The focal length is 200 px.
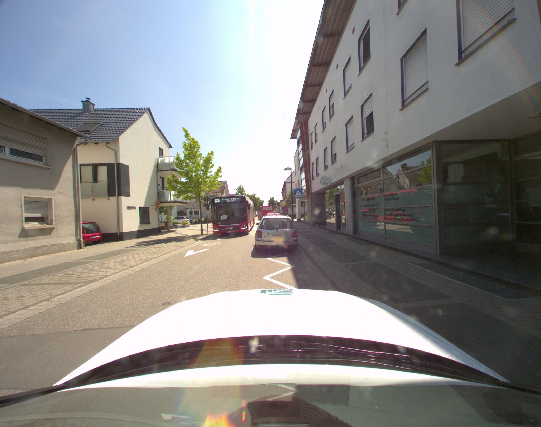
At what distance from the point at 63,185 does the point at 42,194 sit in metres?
1.11

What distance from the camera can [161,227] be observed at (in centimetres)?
1929

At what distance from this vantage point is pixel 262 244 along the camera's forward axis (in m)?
7.34

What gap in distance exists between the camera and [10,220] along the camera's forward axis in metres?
7.93

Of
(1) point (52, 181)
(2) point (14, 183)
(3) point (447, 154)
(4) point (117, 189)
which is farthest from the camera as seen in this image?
(4) point (117, 189)

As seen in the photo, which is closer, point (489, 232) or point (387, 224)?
point (489, 232)

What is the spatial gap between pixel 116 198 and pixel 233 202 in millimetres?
7838

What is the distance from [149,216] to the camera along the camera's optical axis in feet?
56.6

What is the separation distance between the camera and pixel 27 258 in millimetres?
8266

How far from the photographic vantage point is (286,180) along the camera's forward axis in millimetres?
53688

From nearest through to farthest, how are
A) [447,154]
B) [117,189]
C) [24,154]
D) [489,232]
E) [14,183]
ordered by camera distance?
[489,232], [447,154], [14,183], [24,154], [117,189]

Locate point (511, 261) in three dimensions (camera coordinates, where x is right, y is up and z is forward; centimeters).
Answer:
(529, -108, 450)

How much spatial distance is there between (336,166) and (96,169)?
53.3ft

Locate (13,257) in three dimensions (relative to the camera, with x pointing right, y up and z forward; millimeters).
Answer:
(-10221, -1741, 7944)

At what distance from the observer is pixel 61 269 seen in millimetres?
6583

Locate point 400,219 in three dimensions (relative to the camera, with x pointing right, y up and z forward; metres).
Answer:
(4.37, -0.24, 7.01)

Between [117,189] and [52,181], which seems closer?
[52,181]

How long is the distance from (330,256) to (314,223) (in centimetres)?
1279

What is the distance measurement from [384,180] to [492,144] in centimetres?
304

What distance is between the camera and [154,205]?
18004 millimetres

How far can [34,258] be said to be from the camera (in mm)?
8523

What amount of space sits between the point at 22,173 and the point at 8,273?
15.2 feet

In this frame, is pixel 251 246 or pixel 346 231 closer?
pixel 251 246
